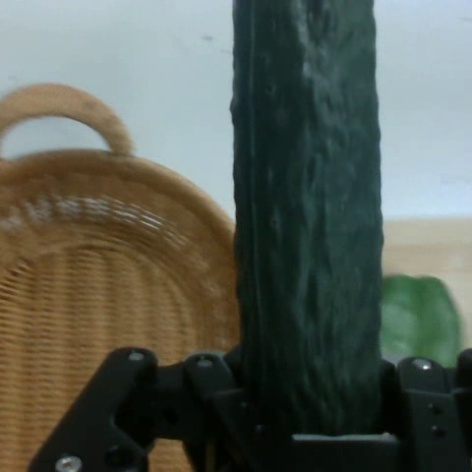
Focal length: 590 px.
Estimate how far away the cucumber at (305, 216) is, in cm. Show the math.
Physical span ~ 3.1 cm
Edge pixels: (236, 218), (382, 214)
Span in the image = sqrt((382 - 236)**2 + (218 - 214)**2) = 146 px
Distance from the camera = focal length * physical span / span in the image = 590 * 3.1 / 146 = 12.5 cm
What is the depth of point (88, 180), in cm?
43.3
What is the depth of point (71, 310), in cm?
44.0
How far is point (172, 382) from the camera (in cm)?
13.7
